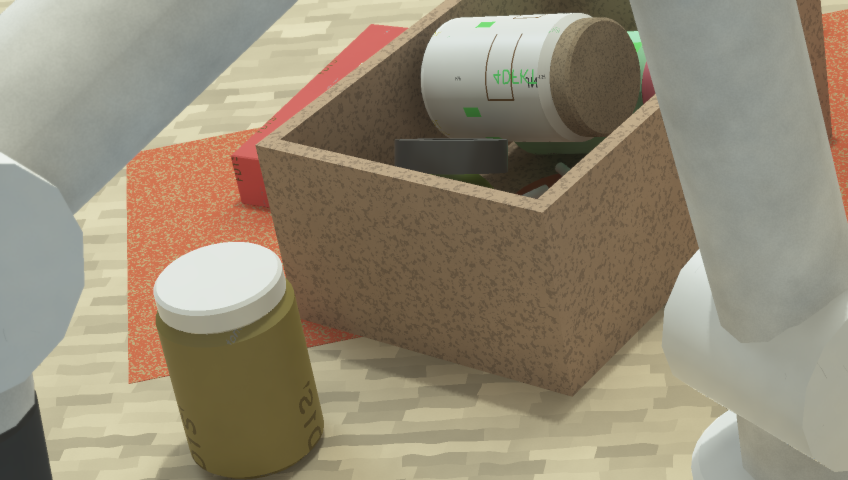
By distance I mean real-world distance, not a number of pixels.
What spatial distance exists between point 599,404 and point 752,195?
0.909ft

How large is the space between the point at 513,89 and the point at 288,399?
24.0cm

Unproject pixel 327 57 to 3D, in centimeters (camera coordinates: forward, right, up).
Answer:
(170.9, -6.9, 13.1)

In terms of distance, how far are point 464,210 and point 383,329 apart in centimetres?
12.6

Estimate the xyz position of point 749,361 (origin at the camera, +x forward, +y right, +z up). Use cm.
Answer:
(110.9, 15.2, -5.7)

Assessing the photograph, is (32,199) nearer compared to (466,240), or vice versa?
(32,199)

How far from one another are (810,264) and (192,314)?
33.7cm

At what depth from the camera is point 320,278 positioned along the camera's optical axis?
4.559 ft

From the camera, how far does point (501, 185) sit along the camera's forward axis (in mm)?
1509

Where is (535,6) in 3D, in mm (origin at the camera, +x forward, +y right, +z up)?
(1543, 72, 152)

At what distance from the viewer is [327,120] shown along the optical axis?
139.4cm

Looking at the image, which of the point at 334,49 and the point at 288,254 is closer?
the point at 288,254

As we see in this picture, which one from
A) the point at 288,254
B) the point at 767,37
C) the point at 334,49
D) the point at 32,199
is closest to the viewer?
the point at 32,199

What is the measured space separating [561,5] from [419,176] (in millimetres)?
306

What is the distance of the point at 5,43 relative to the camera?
83.1 centimetres

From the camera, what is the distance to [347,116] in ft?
4.620

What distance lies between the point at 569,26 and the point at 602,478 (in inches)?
11.08

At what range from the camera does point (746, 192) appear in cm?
104.9

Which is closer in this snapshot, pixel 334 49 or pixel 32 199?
pixel 32 199

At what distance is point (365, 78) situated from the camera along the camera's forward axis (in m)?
1.415

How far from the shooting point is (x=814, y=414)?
1091 millimetres

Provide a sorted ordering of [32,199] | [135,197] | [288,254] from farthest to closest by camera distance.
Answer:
[135,197], [288,254], [32,199]

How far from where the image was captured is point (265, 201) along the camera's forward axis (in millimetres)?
1537
